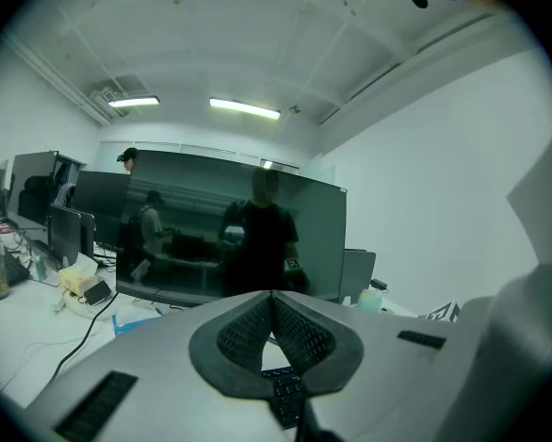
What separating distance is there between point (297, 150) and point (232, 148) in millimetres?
1521

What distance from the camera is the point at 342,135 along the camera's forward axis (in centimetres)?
243.6

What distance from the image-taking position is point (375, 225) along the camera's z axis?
154.9cm

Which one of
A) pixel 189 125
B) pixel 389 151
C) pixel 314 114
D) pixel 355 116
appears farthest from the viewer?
pixel 314 114

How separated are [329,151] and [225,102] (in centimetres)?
222.3

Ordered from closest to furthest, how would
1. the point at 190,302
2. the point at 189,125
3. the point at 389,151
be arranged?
the point at 190,302, the point at 389,151, the point at 189,125

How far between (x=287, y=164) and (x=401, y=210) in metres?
2.54

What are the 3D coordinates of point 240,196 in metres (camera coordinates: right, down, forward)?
(-0.086, -0.060, 0.339)

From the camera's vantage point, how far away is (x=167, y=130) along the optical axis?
2450mm

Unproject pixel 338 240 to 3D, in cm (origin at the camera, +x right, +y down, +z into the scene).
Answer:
(19.5, 6.1, 42.1)

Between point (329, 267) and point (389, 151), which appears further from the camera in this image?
point (389, 151)

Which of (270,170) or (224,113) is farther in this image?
(224,113)

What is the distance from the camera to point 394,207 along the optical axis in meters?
1.34

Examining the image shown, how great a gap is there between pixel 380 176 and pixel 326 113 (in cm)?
251.6

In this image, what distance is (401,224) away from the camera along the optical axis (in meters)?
1.23

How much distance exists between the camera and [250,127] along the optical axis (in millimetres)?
2907

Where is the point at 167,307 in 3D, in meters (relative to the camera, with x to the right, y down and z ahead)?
(-0.353, 0.284, 0.352)

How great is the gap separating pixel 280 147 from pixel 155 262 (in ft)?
11.19

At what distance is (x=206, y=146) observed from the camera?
8.969 feet

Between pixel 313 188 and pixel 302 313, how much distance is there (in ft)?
1.24

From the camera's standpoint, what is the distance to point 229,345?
60 millimetres

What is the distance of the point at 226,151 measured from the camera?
2856 mm

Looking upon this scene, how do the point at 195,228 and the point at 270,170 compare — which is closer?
the point at 195,228
